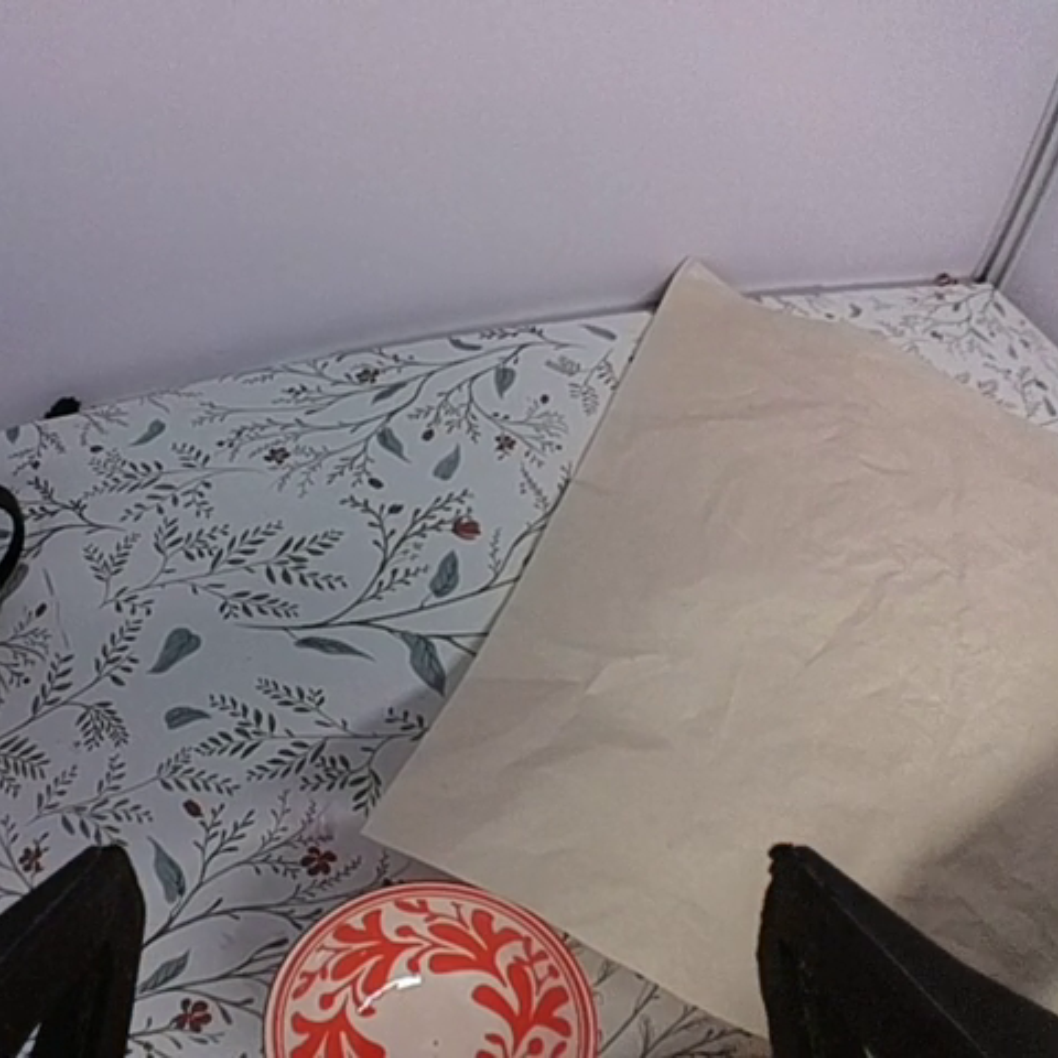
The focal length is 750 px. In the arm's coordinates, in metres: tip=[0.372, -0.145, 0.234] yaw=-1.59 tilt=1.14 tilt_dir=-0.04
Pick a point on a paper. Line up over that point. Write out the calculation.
Paper: at (832, 607)
Spot straight below the gripper: (418, 996)
Error right in the picture ≈ 0.237 m
Error up in the picture ≈ 0.198 m
Picture right, in the arm's axes = (cos(yaw), sin(yaw)) = (cos(-1.59), sin(-1.59)) = (-0.019, -1.000)
Picture up, in the arm's axes = (-sin(yaw), cos(yaw)) = (1.000, -0.019)
Move = error right × picture right + error up × picture up = 0.237 × (-0.019, -1.000) + 0.198 × (1.000, -0.019) = (0.193, -0.241) m
Goal = tip + move = (0.372, -0.145) + (0.193, -0.241) = (0.565, -0.386) m
Distance to move = √(0.193² + (-0.241)²) = 0.309 m
Already lined up (within 0.02 m)? 0.309 ≥ 0.02, so no
